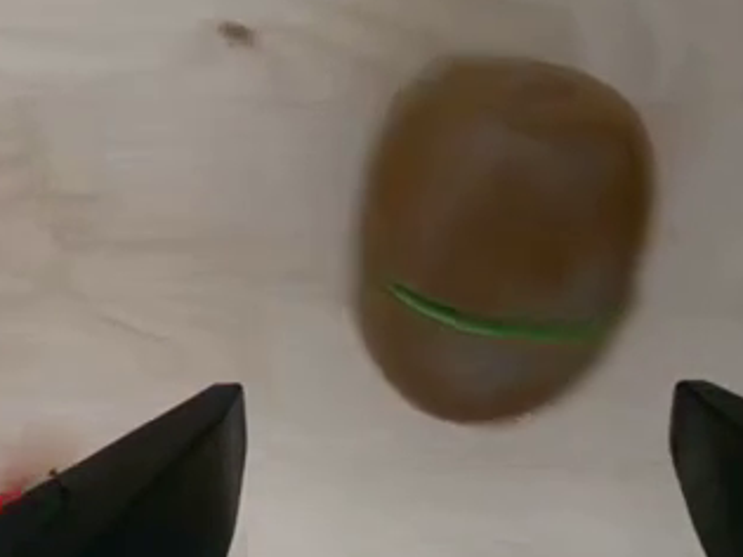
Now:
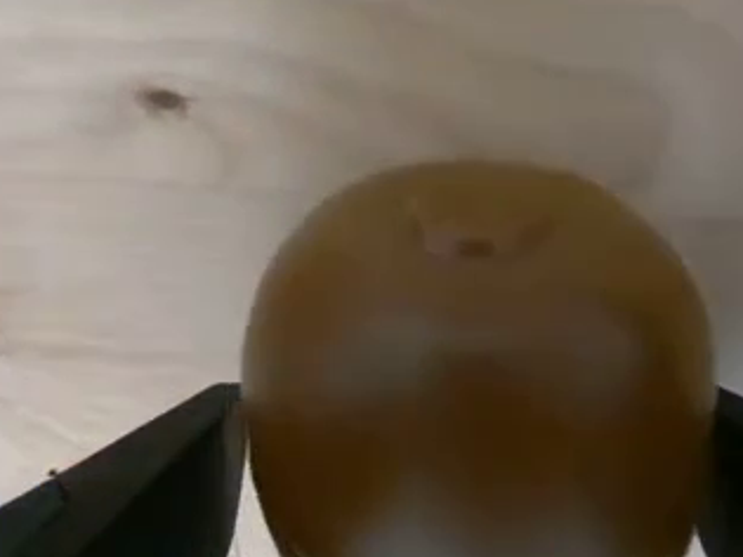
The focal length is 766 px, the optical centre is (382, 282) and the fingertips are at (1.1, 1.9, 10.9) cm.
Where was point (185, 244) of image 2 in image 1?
[249, 147]
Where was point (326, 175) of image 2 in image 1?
[356, 85]
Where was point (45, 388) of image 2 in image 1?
[122, 280]
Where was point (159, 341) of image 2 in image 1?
[221, 231]
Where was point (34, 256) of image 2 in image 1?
[128, 165]
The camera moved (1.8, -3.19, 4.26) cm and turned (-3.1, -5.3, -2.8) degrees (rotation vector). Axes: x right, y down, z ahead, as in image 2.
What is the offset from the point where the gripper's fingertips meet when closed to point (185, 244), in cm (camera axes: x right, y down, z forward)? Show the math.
Match in image 1: (249, 147)
Lens distortion: small
Without the rotation = (249, 147) rotated by (3.1, 5.3, 2.8) degrees = (328, 101)
Parallax in x = 328 - 185 = 143 px
Pixels from centre = 328 - 382 = -54 px
Depth = (focal length × move right - pixels from centre × move ahead) / parallax = (766 × 1.8 - (-54) × 4.26) / 143 = (1378.8 - (-230.04)) / 143 = 1608.84 / 143 = 11.3 cm
Right of the camera = (x - centre x) × depth / focal length = (185 - 382) × 11.3 / 766 = -2.9 cm
Down from the camera = (y - centre y) × depth / focal length = (244 - 282) × 11.3 / 766 = -0.6 cm
Offset = (right, down, depth) - fingertips = (-2.9, -0.6, 11.3) - (1.1, 1.9, 10.9) = (-4.0, -2.5, 0.4) cm
Between the fingers? no
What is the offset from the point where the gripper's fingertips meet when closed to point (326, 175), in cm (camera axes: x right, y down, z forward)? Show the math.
Match in image 1: (356, 85)
Lens distortion: small
Without the rotation = (356, 85) rotated by (3.1, 5.3, 2.8) degrees = (438, 40)
Parallax in y = 40 - 175 = -135 px
Pixels from centre = 40 - 282 = -242 px
Depth = (focal length × move down - pixels from centre × move ahead) / parallax = (766 × (-3.19) - (-242) × 4.26) / (-135) = (-2443.54 - (-1030.92)) / (-135) = -1412.62 / (-135) = 10.5 cm
Right of the camera = (x - centre x) × depth / focal length = (326 - 382) × 10.5 / 766 = -0.8 cm
Down from the camera = (y - centre y) × depth / focal length = (175 - 282) × 10.5 / 766 = -1.5 cm
Offset = (right, down, depth) - fingertips = (-0.8, -1.5, 10.5) - (1.1, 1.9, 10.9) = (-1.9, -3.4, -0.4) cm
Between the fingers? no
